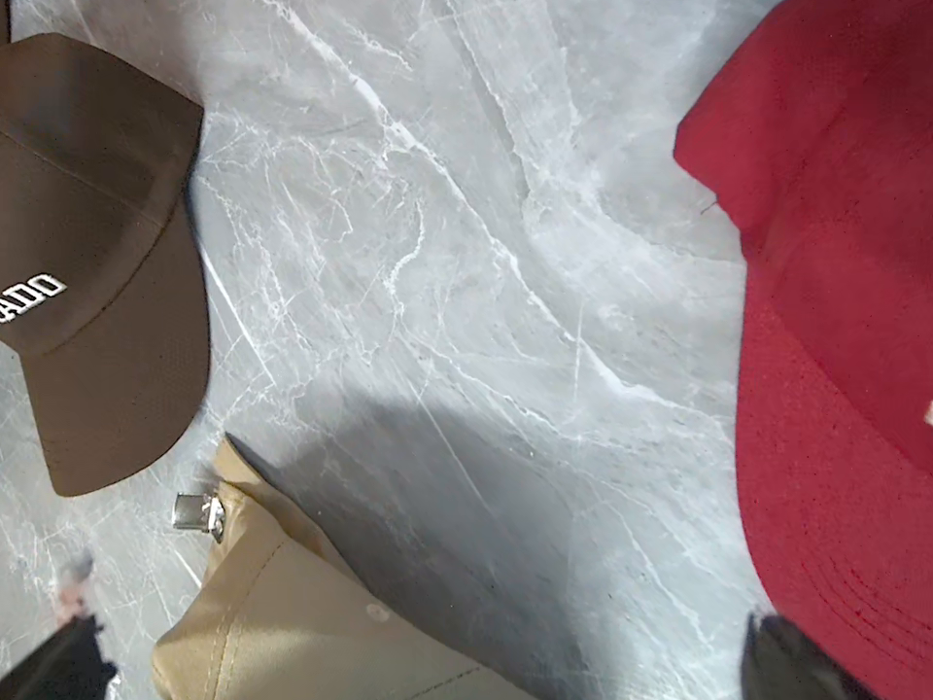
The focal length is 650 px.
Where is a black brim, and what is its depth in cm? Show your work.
Location: (116, 391)
Endpoints: (93, 320), (192, 419)
Size in pixels = sqrt((192 - 93)**2 + (419 - 320)**2) = 140 px
True size ~ 7.4 cm
Distance from the camera = focal length * true size / size in pixels = 650 * 7.4 / 140 = 34.4 cm
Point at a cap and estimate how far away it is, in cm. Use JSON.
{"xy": [51, 148], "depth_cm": 30.3}
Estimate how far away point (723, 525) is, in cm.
24.6
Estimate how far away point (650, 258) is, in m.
0.261
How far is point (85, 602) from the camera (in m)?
0.403
